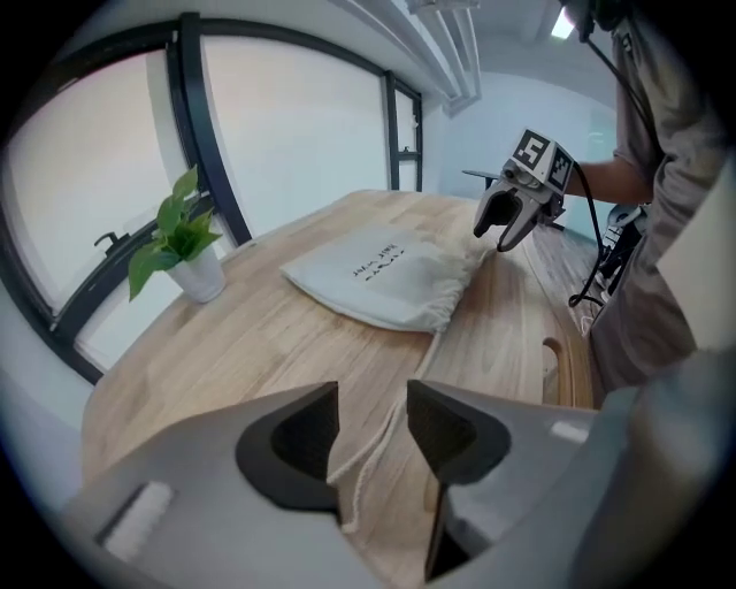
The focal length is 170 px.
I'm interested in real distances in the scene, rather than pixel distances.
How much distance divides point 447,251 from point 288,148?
1.015 m

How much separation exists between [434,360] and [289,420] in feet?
0.482

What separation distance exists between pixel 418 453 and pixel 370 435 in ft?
0.135

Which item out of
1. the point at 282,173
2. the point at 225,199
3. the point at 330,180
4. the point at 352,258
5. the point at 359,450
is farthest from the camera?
the point at 330,180

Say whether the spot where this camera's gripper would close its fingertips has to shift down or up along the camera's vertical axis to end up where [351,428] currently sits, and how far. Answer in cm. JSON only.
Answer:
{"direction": "down", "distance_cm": 6.1}

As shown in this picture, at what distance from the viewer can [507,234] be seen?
226 millimetres

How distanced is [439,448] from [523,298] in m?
0.251

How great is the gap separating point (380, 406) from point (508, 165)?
378 millimetres

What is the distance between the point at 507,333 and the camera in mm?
175

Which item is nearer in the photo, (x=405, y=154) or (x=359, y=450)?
(x=359, y=450)

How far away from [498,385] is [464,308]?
0.334 feet

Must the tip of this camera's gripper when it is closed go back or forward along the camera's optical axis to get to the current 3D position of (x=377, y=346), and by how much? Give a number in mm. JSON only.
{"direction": "forward", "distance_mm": 73}

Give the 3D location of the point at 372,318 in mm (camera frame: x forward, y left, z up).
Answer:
(202, 1, -27)

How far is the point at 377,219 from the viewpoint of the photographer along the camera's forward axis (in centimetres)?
46.2

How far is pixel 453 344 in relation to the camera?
0.175 meters

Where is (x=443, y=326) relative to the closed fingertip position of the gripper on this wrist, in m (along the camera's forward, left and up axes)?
(0.079, -0.072, 0.018)

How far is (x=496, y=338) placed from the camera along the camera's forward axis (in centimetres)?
17.2

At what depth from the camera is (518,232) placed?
214mm

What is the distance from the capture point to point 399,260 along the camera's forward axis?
0.286 metres

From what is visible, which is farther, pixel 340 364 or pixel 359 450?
pixel 340 364

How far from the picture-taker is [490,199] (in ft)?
0.829

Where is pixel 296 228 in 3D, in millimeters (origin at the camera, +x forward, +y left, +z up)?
(484, 235, 205)

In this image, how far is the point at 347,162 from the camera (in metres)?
1.111

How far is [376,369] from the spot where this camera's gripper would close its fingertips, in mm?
58

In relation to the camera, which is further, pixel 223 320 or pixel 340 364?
pixel 223 320

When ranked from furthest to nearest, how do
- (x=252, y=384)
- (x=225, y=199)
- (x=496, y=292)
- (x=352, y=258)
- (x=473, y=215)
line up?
(x=225, y=199) > (x=473, y=215) > (x=352, y=258) > (x=496, y=292) > (x=252, y=384)

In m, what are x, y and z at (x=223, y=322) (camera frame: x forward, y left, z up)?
(0.224, 0.238, -0.044)
